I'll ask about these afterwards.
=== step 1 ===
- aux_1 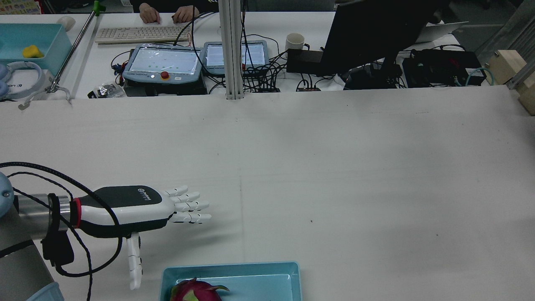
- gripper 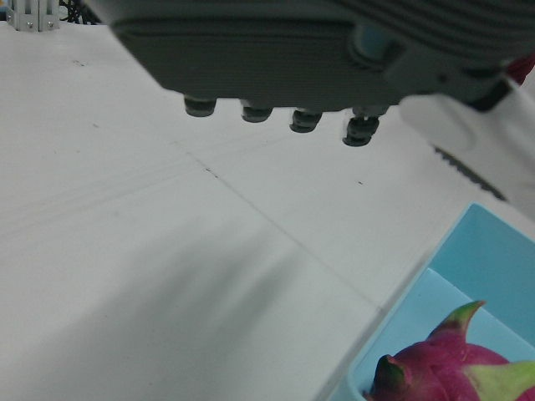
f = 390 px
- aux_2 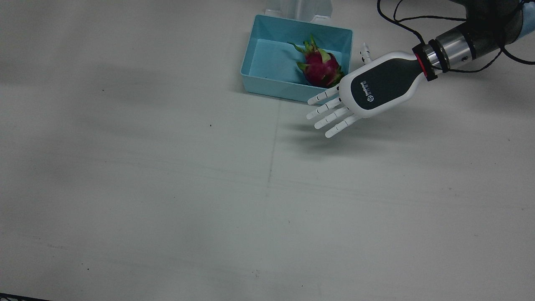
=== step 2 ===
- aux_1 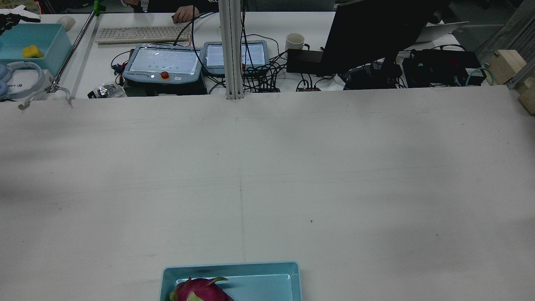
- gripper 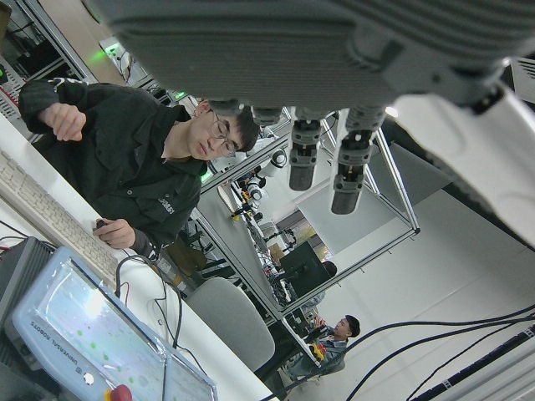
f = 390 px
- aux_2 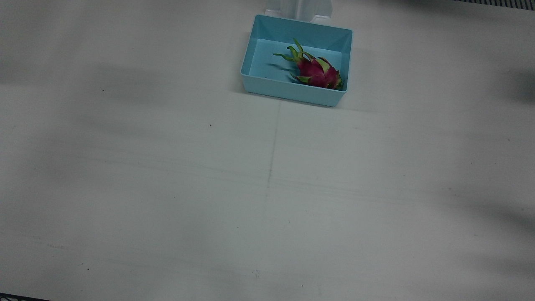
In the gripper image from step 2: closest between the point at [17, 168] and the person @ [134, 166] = the point at [17, 168]
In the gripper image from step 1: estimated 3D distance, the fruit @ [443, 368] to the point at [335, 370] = 10.0cm
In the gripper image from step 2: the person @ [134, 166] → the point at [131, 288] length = 40.9cm
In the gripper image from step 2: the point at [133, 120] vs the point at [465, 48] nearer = the point at [465, 48]
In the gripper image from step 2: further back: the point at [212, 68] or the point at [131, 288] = the point at [131, 288]
